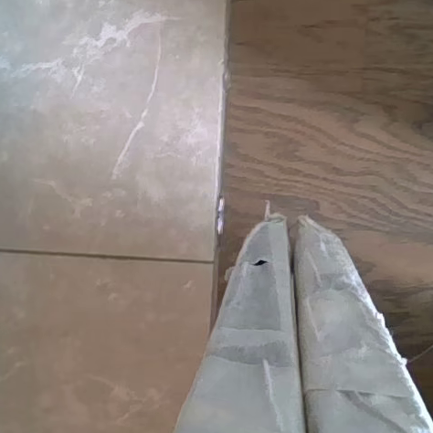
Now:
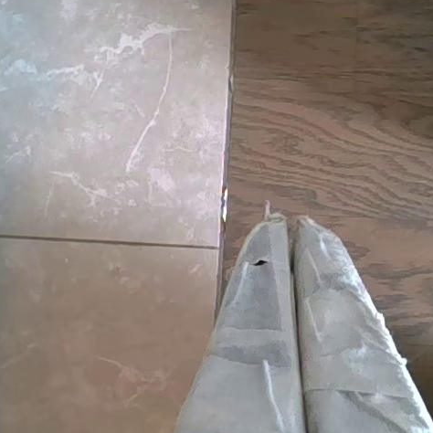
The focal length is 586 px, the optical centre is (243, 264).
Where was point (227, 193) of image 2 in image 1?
[222, 203]
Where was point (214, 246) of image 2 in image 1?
[208, 260]
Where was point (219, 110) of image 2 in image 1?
[213, 111]
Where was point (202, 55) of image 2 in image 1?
[194, 48]
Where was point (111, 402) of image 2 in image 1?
[103, 422]
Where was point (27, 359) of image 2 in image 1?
[14, 378]
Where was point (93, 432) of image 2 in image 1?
out of view
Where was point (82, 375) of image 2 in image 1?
[72, 395]
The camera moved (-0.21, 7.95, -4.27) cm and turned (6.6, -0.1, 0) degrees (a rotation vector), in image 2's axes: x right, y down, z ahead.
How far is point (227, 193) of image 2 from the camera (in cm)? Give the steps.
Same point in image 1: (222, 203)
Lens distortion: small
With the camera's turn undone = (222, 203) rotated by (-6.6, 0.1, 0) degrees = (223, 271)
Parallax in y = 271 - 193 = 78 px
Pixels from centre = 271 - 264 = 7 px
Depth = (focal length * move down - pixels from centre * move ahead) / parallax = (586 * 7.95 - 7 * (-4.27)) / 78 = (4658.7 - (-29.89)) / 78 = 4688.59 / 78 = 60.1 cm
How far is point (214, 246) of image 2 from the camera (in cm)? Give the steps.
Same point in image 1: (208, 260)
Lens distortion: small
With the camera's turn undone = (208, 260) rotated by (-6.6, 0.1, 0) degrees = (209, 328)
Parallax in y = 328 - 246 = 82 px
Pixels from centre = 328 - 264 = 64 px
Depth = (focal length * move down - pixels from centre * move ahead) / parallax = (586 * 7.95 - 64 * (-4.27)) / 82 = (4658.7 - (-273.28)) / 82 = 4931.98 / 82 = 60.1 cm
